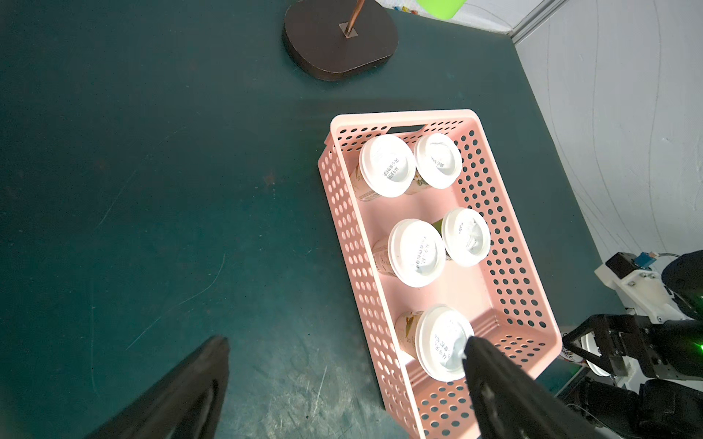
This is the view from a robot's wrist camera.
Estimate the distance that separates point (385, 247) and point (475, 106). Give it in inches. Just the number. 15.5
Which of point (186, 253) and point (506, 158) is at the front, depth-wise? point (186, 253)
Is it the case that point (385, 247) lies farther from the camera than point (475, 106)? no
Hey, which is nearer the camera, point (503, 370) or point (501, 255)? point (503, 370)
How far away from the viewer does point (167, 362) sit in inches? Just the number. 9.0
